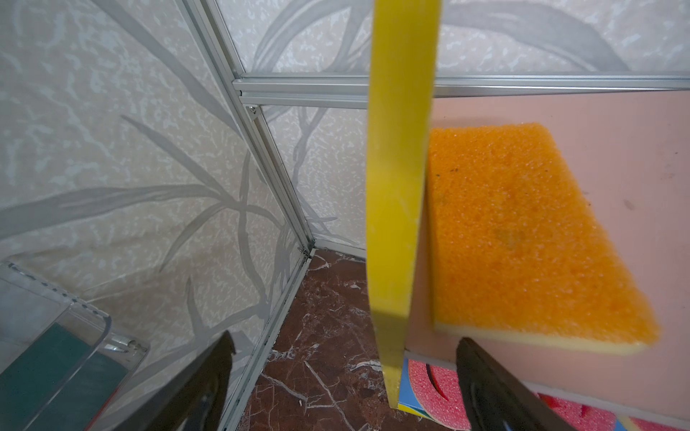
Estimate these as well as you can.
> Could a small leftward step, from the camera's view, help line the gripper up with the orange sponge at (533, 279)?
no
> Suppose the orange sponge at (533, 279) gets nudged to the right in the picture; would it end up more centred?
no
